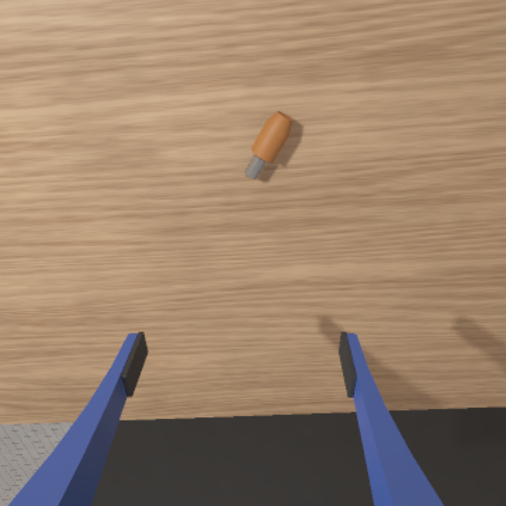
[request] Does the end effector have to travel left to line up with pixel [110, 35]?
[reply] Yes
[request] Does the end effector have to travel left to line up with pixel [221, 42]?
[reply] Yes
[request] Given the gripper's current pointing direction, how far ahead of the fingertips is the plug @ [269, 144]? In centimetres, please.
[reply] The plug @ [269, 144] is 9.7 centimetres ahead.
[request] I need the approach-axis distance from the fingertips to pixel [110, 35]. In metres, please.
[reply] 0.111 metres or so.
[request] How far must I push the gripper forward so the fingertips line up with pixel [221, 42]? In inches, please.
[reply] 4.4 inches forward.
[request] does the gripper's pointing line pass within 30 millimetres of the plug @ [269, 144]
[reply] No
